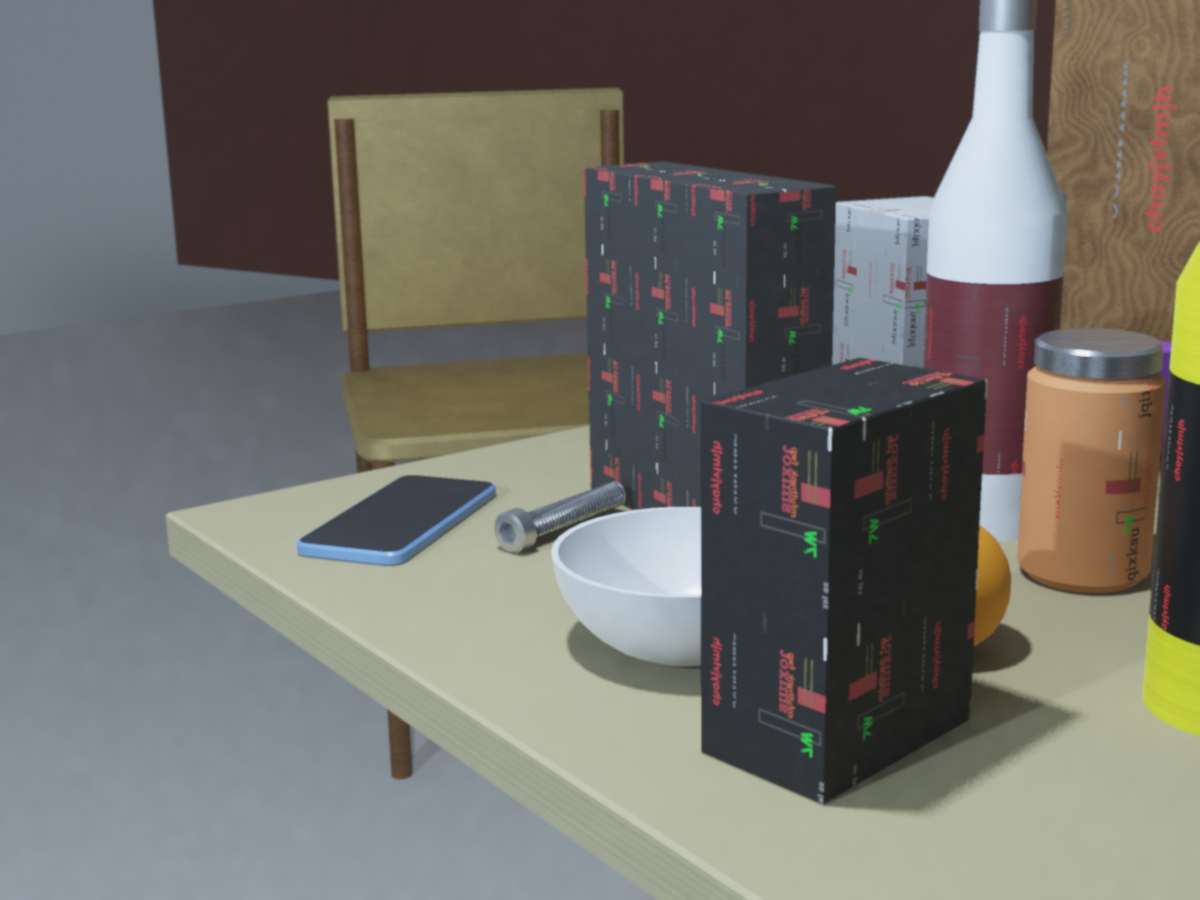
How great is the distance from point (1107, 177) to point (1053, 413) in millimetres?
658

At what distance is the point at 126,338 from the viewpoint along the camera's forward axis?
4815mm

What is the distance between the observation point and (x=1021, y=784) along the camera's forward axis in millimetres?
614

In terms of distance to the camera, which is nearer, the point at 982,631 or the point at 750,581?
the point at 750,581

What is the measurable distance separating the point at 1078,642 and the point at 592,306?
1.207 feet

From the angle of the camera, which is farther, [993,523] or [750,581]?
[993,523]

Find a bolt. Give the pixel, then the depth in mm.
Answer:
(555,516), 901 mm

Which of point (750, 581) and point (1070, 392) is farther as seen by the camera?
point (1070, 392)

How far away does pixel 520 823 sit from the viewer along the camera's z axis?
74.75 inches

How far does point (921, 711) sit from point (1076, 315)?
0.87m

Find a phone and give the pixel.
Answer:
[396,520]

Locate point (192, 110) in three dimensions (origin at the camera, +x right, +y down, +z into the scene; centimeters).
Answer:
(-157.7, -131.4, 597.6)

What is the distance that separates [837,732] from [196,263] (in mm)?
5889

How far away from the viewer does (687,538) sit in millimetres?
802

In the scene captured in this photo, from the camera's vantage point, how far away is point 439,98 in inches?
85.75

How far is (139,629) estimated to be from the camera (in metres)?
2.52

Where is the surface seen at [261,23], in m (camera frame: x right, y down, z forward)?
(-1.245, -1.568, 5.679)

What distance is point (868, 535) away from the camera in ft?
1.93

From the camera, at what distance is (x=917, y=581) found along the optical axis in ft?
2.03
